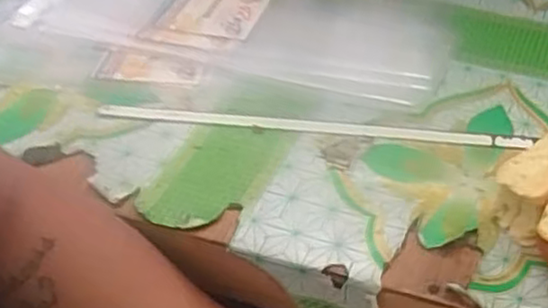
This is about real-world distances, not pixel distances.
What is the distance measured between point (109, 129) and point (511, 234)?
261 millimetres

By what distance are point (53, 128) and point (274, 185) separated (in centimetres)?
15.4

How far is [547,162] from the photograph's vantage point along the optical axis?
0.361 metres

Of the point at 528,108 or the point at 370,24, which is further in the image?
the point at 370,24

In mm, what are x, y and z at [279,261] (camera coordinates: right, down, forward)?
(3, 58, 382)

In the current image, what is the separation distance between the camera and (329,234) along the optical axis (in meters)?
0.389

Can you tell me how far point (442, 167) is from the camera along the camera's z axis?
0.416 meters

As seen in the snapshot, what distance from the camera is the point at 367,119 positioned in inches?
17.83

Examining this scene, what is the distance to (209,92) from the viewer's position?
0.489 metres

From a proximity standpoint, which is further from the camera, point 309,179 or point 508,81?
point 508,81

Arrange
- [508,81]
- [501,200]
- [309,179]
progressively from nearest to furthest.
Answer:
1. [501,200]
2. [309,179]
3. [508,81]

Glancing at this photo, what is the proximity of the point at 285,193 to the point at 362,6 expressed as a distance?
0.667 ft

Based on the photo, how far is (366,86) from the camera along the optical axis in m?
0.476

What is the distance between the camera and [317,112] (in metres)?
0.463

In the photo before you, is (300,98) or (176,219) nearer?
(176,219)

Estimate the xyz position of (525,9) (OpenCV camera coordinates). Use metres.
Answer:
(0.197, -0.114, 0.535)

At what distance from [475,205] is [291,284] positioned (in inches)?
4.47

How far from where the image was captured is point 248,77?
499 mm

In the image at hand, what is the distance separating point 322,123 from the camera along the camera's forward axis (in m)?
0.454

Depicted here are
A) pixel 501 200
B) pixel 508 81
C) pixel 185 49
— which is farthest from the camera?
pixel 185 49

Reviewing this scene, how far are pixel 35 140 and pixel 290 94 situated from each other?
0.161 m

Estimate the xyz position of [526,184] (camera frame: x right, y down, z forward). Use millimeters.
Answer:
(131, 15, 350)

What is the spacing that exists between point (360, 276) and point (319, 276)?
0.023m
